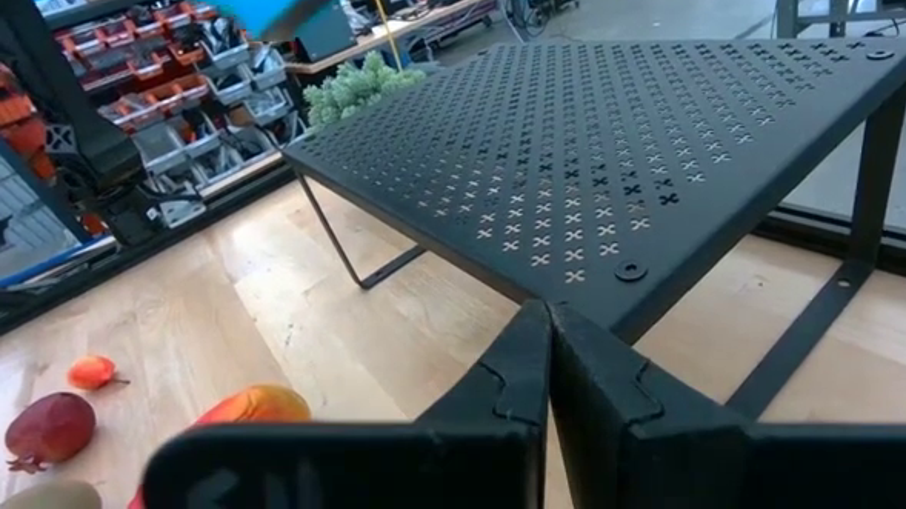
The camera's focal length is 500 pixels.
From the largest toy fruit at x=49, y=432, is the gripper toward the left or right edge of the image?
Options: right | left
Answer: right
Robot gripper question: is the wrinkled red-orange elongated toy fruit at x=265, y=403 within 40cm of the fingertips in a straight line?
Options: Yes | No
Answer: Yes
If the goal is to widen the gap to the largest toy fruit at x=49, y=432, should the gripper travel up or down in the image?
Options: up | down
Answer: up
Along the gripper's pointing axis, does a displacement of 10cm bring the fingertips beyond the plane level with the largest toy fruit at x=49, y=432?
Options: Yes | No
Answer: No
